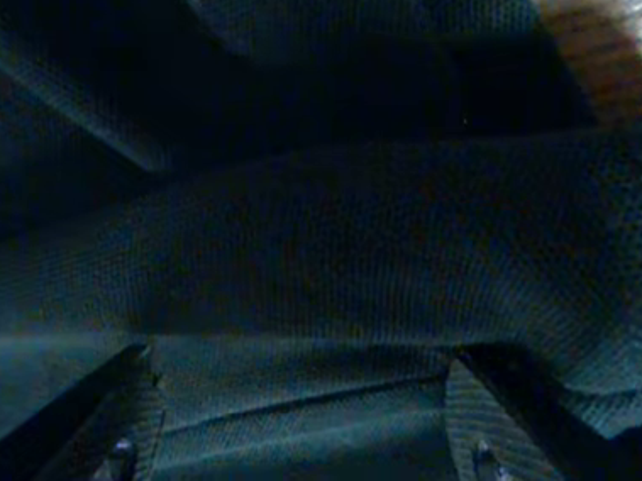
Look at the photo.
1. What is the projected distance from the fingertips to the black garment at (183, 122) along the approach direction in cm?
1.2 cm
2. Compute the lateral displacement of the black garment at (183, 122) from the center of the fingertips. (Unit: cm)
1.9 cm to the left
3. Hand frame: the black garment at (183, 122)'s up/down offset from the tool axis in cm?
4.2 cm up
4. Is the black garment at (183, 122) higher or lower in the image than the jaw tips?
higher
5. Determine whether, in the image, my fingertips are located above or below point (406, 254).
below
